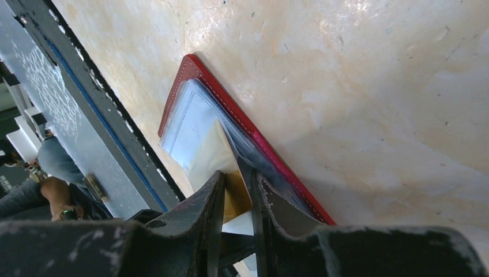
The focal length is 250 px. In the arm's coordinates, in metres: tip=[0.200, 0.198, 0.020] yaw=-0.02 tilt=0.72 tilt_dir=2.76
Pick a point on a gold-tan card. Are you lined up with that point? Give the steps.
Gold-tan card: at (237, 202)
Spot straight below the gripper: (238, 174)
Offset right in the image ≈ 0.006 m
Offset up in the image ≈ -0.012 m
Image right, in the arm's axes = (cos(yaw), sin(yaw)) = (cos(-0.02), sin(-0.02)) = (1.000, -0.020)
Image up, in the arm's axes = (-sin(yaw), cos(yaw)) = (0.020, 1.000)
Move = offset right × image right + offset up × image up = 0.006 × (1.000, -0.020) + (-0.012) × (0.020, 1.000) = (0.006, -0.012) m
New position = tip + move = (0.200, 0.198) + (0.006, -0.012) = (0.206, 0.186) m
Distance to move = √(0.006² + (-0.012)²) = 0.013 m
Lined up (within 0.02 m)? 0.013 < 0.02, so yes
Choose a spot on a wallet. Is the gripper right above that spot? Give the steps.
Wallet: at (196, 115)
Spot straight below the gripper: (238, 174)
Offset right in the image ≈ -0.038 m
Offset up in the image ≈ 0.023 m
Image right, in the arm's axes = (cos(yaw), sin(yaw)) = (cos(-0.02), sin(-0.02)) = (1.000, -0.020)
Image up, in the arm's axes = (-sin(yaw), cos(yaw)) = (0.020, 1.000)
Move = offset right × image right + offset up × image up = -0.038 × (1.000, -0.020) + 0.023 × (0.020, 1.000) = (-0.038, 0.024) m
New position = tip + move = (0.200, 0.198) + (-0.038, 0.024) = (0.162, 0.222) m
Distance to move = √((-0.038)² + 0.024²) = 0.045 m
Lined up (within 0.02 m)? 0.045 ≥ 0.02, so no
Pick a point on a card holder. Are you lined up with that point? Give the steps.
Card holder: at (254, 138)
Spot straight below the gripper: (238, 174)
Offset right in the image ≈ 0.005 m
Offset up in the image ≈ 0.025 m
Image right, in the arm's axes = (cos(yaw), sin(yaw)) = (cos(-0.02), sin(-0.02)) = (1.000, -0.020)
Image up, in the arm's axes = (-sin(yaw), cos(yaw)) = (0.020, 1.000)
Move = offset right × image right + offset up × image up = 0.005 × (1.000, -0.020) + 0.025 × (0.020, 1.000) = (0.005, 0.025) m
New position = tip + move = (0.200, 0.198) + (0.005, 0.025) = (0.205, 0.223) m
Distance to move = √(0.005² + 0.025²) = 0.025 m
Lined up (within 0.02 m)? 0.025 ≥ 0.02, so no
